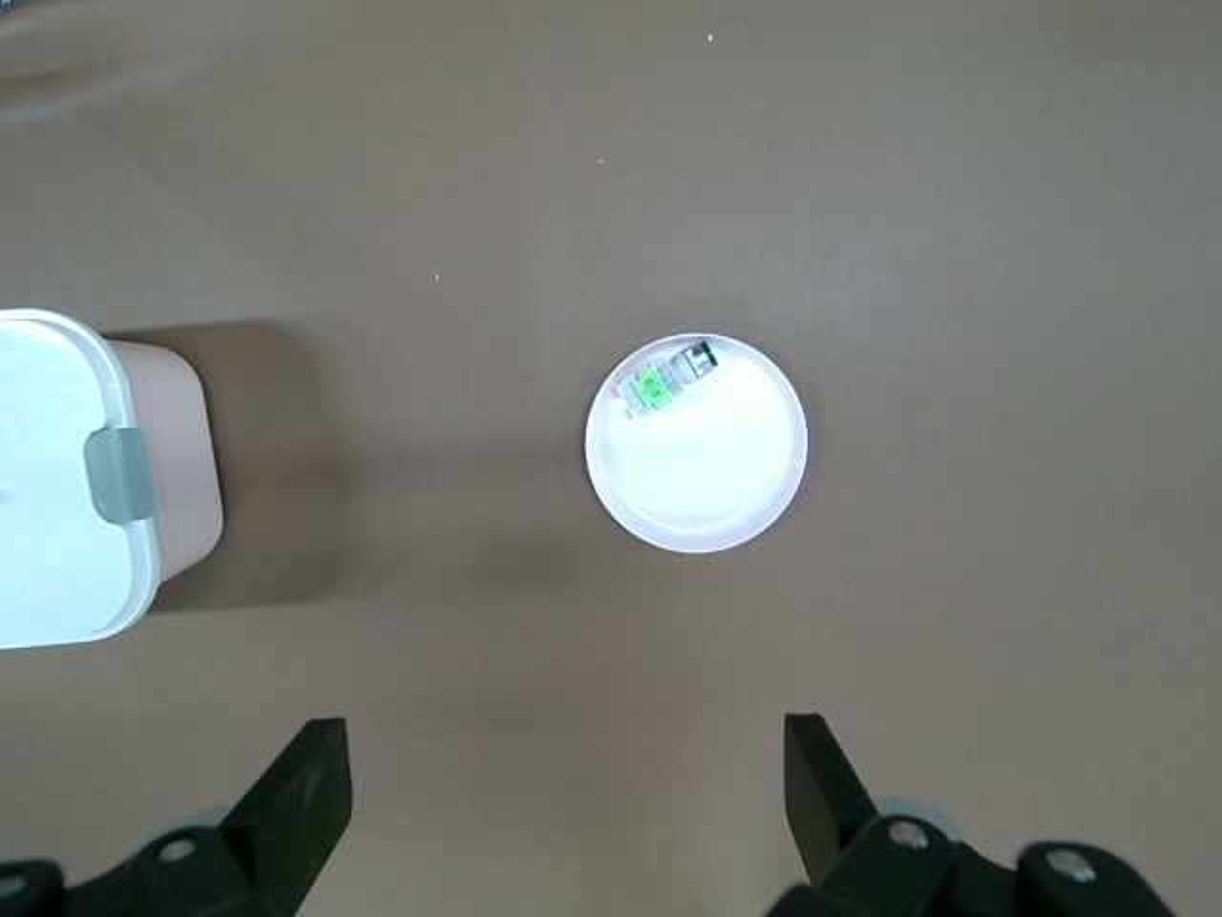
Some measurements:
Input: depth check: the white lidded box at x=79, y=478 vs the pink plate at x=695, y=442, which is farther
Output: pink plate
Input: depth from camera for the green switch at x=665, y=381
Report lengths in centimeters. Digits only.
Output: 59.9
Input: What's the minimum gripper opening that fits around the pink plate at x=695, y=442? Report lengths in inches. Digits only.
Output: 7.4
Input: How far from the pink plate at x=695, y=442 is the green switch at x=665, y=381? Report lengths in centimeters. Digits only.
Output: 6.4
